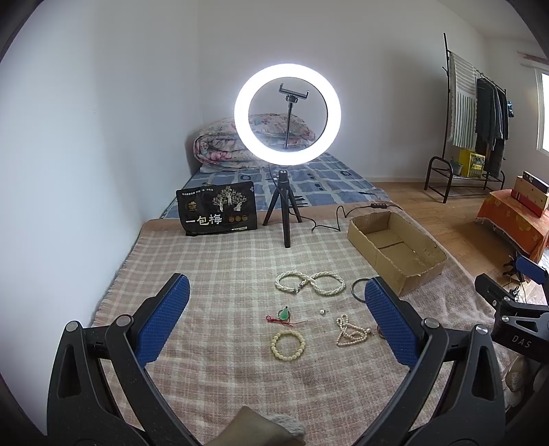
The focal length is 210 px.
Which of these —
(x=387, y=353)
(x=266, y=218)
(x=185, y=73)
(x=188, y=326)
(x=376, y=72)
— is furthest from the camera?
(x=376, y=72)

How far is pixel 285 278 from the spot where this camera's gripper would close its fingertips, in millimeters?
351

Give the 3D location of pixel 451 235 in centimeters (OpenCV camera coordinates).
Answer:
(122.1, 13.0, 108.9)

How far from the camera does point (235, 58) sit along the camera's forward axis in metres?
1.336

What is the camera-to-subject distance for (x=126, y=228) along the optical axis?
21.39 inches

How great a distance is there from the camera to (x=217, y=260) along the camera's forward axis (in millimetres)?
523

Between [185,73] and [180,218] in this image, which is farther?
[185,73]

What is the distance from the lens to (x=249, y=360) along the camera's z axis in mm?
291

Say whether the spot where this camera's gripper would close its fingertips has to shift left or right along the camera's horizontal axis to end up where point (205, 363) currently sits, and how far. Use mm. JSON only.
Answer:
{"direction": "left", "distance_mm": 118}

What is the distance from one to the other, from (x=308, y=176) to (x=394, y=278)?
83.4cm

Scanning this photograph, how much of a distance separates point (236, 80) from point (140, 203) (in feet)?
4.338

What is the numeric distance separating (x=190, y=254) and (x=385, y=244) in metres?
0.549

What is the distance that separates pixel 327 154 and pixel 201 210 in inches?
50.51

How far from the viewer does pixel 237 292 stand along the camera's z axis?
43.0 cm

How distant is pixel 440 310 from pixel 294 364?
331mm

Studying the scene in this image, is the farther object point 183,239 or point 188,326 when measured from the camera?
point 183,239

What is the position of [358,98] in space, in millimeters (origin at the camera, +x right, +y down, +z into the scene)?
(734, -1040, 1562)

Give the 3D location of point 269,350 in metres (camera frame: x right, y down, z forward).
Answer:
(-0.010, 0.228, 0.309)

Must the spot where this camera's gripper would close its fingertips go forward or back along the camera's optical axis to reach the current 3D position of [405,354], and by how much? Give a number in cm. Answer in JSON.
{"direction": "back", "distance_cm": 7.2}

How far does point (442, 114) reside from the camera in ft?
5.247

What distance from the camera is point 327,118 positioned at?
1.515 ft

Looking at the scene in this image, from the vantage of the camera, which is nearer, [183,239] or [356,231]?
[356,231]

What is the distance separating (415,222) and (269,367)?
65.7 cm

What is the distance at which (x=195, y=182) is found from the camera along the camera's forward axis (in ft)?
3.770

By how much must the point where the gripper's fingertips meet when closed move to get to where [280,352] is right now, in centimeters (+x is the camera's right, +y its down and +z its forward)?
(1.0, 19.4, 17.4)

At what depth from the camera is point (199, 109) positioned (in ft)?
4.700

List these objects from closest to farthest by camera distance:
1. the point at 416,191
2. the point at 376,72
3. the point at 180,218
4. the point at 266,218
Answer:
the point at 180,218 < the point at 266,218 < the point at 376,72 < the point at 416,191
